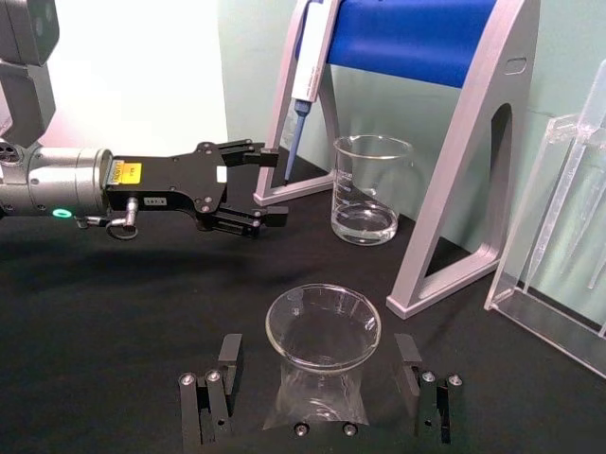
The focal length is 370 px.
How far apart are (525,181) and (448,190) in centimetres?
13.6

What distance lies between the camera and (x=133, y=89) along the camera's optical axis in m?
0.891

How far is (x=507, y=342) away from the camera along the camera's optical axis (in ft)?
1.078

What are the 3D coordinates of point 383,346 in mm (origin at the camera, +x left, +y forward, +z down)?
(-71, 324, 104)

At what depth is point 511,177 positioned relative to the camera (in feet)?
1.164

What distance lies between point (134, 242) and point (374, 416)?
34.3 cm

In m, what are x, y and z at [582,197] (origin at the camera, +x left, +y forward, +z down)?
(-0.258, 0.338, -0.027)

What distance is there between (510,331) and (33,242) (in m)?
0.542

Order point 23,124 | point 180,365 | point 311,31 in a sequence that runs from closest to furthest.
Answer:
point 23,124
point 180,365
point 311,31

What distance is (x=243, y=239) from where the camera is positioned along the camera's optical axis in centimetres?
47.1

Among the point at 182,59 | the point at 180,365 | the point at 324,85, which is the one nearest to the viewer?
the point at 180,365

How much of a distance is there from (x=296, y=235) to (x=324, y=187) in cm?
15.5

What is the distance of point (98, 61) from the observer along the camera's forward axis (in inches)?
32.81

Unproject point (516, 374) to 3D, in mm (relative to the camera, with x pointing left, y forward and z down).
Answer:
(-175, 300, 119)

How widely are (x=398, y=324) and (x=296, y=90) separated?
11.12 inches

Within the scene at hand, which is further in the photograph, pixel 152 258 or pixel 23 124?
pixel 152 258

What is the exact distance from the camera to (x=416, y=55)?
1.093 feet

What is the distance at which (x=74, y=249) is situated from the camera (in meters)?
0.446

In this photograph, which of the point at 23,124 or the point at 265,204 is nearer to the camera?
the point at 23,124

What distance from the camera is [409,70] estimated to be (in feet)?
1.115

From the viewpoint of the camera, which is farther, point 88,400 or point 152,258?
point 152,258

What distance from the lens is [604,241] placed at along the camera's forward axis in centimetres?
33.3

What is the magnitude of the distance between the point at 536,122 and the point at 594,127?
93mm
